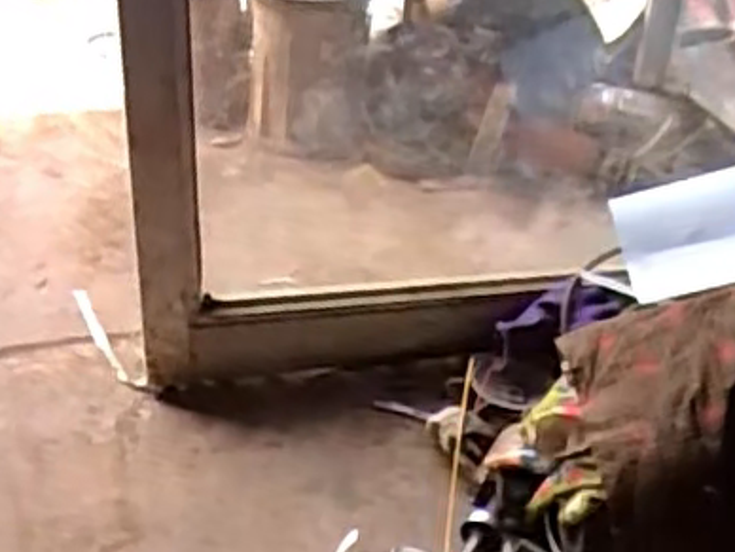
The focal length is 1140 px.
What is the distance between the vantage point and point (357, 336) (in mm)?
1282

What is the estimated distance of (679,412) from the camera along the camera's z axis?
0.949 metres

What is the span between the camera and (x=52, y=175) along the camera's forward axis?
1681 mm

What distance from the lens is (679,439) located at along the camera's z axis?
3.093ft

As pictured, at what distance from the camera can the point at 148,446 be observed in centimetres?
124.0

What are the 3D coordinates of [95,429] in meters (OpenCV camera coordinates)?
(-0.288, 0.164, 1.248)

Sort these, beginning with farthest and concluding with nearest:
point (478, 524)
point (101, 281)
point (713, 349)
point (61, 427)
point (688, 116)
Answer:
point (688, 116) > point (101, 281) > point (61, 427) > point (478, 524) > point (713, 349)

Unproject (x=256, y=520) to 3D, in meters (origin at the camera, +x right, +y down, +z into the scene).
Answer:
(-0.109, 0.245, 1.158)

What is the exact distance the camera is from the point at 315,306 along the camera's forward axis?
1.262 metres

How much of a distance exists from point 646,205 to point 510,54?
37.9 cm

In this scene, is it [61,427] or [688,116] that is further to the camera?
[688,116]

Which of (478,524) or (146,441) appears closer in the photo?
(478,524)

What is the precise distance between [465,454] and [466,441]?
0.047ft

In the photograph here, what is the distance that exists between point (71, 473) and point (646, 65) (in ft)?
3.393

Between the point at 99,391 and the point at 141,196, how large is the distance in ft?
0.861

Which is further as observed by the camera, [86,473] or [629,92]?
[629,92]

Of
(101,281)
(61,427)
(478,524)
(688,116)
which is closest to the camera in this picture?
(478,524)

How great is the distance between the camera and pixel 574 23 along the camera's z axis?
130.2 centimetres

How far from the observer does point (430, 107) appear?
1.131 m

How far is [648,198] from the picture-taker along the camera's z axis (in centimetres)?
112.9

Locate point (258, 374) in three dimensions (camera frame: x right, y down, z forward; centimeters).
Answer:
(-11.9, 11.0, 128.7)

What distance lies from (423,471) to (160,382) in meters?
0.312

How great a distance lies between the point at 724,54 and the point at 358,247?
0.564 meters
